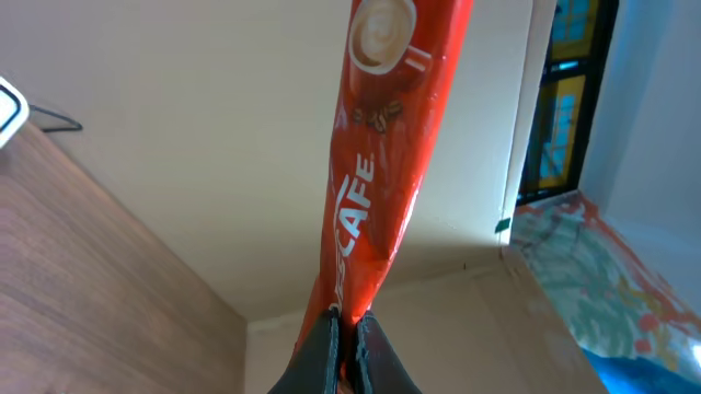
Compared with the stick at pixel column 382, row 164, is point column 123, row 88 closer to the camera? No
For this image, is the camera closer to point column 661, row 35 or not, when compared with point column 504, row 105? No
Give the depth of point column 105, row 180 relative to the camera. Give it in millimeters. 613
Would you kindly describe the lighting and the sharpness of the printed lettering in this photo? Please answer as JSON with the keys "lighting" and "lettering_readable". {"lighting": "indoor, moderately lit", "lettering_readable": true}
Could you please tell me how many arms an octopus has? Eight arms
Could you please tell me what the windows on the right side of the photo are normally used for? Windows are normally used to let light and air into a room.
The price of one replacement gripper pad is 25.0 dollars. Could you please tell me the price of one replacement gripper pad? One replacement gripper pad costs 25.0 dollars.
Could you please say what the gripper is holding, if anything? A red Nescafé coffee sachet
